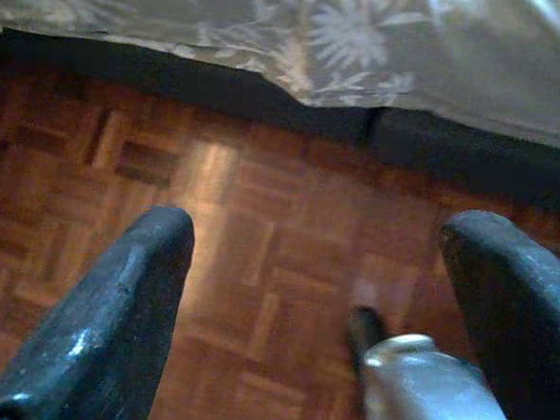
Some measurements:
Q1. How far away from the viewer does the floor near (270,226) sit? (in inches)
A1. 28.9

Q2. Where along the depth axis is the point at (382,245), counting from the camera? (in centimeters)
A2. 69.8

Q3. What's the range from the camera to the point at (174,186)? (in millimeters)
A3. 776

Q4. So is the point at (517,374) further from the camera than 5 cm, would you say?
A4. Yep

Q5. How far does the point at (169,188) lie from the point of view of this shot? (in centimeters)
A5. 77.7

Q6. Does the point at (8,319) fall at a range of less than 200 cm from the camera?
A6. Yep

